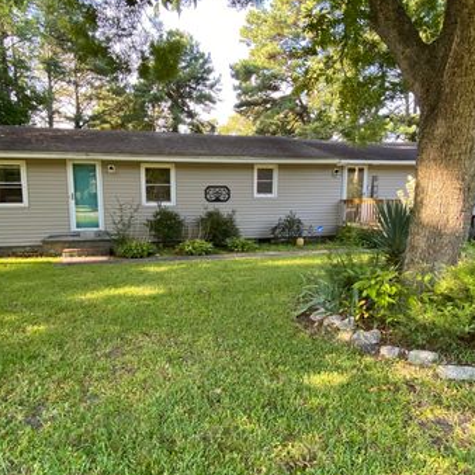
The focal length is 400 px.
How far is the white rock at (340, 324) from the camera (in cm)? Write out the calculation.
Edge pixels: (322, 322), (354, 323)
Real size ≈ 33.2 cm
Apparent size = √((354 - 322)² + (323 - 322)²) = 32 px
Depth = focal length × real size / apparent size = 400 × 33.2 / 32 = 415.0 cm
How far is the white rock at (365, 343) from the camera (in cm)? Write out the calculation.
Edge pixels: (350, 341), (380, 341)
Real size ≈ 28.1 cm
Apparent size = 380 - 350 = 30 px
Depth = focal length × real size / apparent size = 400 × 28.1 / 30 = 374.7 cm
